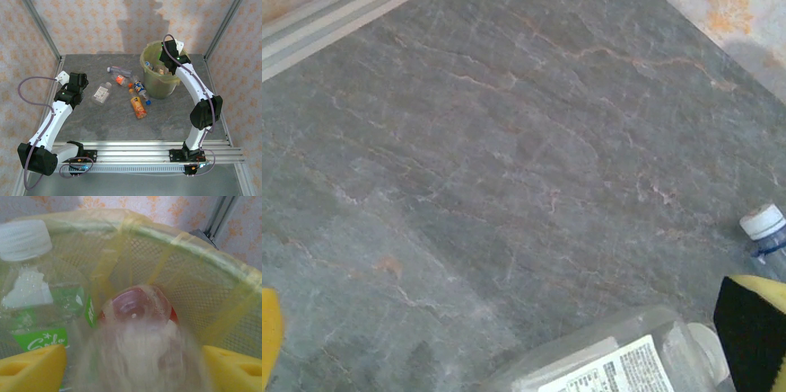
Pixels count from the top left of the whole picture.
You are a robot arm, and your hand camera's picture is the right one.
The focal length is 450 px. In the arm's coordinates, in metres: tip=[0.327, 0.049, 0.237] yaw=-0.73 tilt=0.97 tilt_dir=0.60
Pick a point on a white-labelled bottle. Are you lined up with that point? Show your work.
White-labelled bottle: at (609, 373)
Where the gripper would land if lowered straight down: (390, 343)
Error right in the picture: about 0.127 m
Error up in the picture: about -0.018 m
Picture right, in the arm's axes = (cos(yaw), sin(yaw)) = (cos(-0.73), sin(-0.73)) = (0.745, -0.667)
Picture up, in the arm's axes = (-sin(yaw), cos(yaw)) = (0.667, 0.745)
Move = error right * picture right + error up * picture up = 0.127 * (0.745, -0.667) + (-0.018) * (0.667, 0.745) = (0.083, -0.098) m
New position = tip + move = (0.327, 0.049) + (0.083, -0.098) = (0.410, -0.049) m
Length of the move = sqrt(0.083^2 + (-0.098)^2) = 0.128 m
Lined up (within 0.02 m)? 0.128 >= 0.02, so no
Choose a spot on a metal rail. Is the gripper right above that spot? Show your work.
Metal rail: at (317, 22)
Where the gripper would land if lowered straight down: (390, 343)
Error right in the picture: about -0.088 m
Error up in the picture: about 0.256 m
Picture right, in the arm's axes = (cos(yaw), sin(yaw)) = (cos(-0.73), sin(-0.73)) = (0.745, -0.667)
Picture up, in the arm's axes = (-sin(yaw), cos(yaw)) = (0.667, 0.745)
Move = error right * picture right + error up * picture up = -0.088 * (0.745, -0.667) + 0.256 * (0.667, 0.745) = (0.105, 0.249) m
New position = tip + move = (0.327, 0.049) + (0.105, 0.249) = (0.432, 0.298) m
Length of the move = sqrt(0.105^2 + 0.249^2) = 0.270 m
Lined up (within 0.02 m)? 0.270 >= 0.02, so no
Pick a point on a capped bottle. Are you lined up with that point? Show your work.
Capped bottle: at (785, 242)
Where the gripper would land if lowered straight down: (390, 343)
Error right in the picture: about 0.300 m
Error up in the picture: about 0.074 m
Picture right, in the arm's axes = (cos(yaw), sin(yaw)) = (cos(-0.73), sin(-0.73)) = (0.745, -0.667)
Picture up, in the arm's axes = (-sin(yaw), cos(yaw)) = (0.667, 0.745)
Move = error right * picture right + error up * picture up = 0.300 * (0.745, -0.667) + 0.074 * (0.667, 0.745) = (0.273, -0.145) m
New position = tip + move = (0.327, 0.049) + (0.273, -0.145) = (0.600, -0.096) m
Length of the move = sqrt(0.273^2 + (-0.145)^2) = 0.309 m
Lined up (within 0.02 m)? 0.309 >= 0.02, so no
